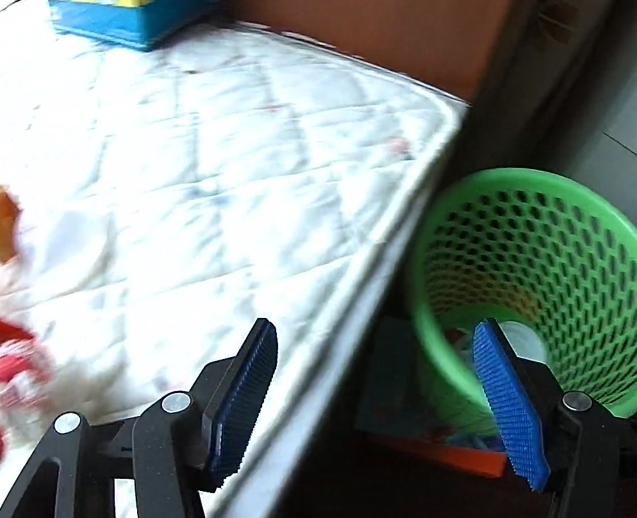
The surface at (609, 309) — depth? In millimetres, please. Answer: Depth: 349 mm.
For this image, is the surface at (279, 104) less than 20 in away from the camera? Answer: yes
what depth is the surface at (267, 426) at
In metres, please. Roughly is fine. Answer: Around 0.19 m.
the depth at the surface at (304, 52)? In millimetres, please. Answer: Maybe 350 mm.
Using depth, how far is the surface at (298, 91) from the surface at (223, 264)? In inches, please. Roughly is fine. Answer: Looks like 7 in.
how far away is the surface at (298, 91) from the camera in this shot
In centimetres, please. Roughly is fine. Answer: The depth is 31 cm.
